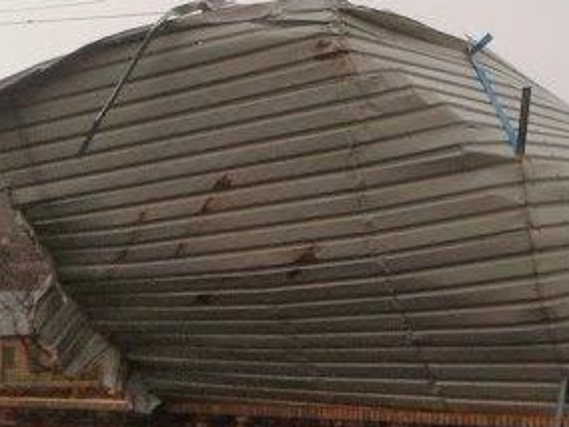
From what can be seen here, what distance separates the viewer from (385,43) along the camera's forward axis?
388 inches

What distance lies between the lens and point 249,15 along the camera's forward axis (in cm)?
1007

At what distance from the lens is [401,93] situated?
9349 millimetres

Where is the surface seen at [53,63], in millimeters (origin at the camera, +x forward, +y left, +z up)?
(10999, 2210, 1443)

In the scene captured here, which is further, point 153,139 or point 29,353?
point 29,353

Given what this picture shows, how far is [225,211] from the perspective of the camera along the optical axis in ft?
34.5

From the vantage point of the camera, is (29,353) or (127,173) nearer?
(127,173)

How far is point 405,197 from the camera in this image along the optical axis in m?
9.56

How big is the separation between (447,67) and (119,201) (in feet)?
11.3

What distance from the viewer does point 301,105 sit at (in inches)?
385

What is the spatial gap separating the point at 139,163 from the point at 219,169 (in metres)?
0.89

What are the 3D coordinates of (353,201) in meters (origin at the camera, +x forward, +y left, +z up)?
(9.84, -0.61, 0.11)

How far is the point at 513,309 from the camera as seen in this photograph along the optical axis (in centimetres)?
940

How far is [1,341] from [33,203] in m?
48.9

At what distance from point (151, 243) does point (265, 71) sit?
2262 millimetres

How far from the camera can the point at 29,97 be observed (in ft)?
37.0

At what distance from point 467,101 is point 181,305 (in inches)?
144

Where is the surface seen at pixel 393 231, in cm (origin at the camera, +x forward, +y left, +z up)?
(972, -95, -16)

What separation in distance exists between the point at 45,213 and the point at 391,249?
12.6 ft

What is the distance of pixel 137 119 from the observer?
1066 centimetres
